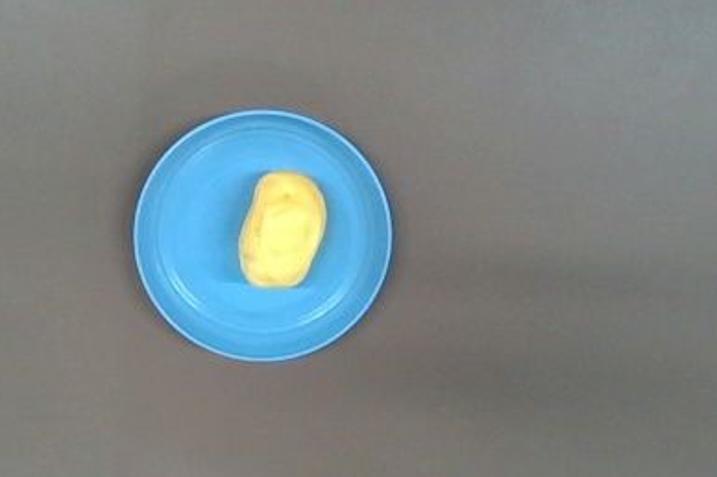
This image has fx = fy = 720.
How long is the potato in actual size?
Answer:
~86 mm
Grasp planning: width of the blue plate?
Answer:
~197 mm
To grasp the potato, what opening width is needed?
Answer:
~57 mm
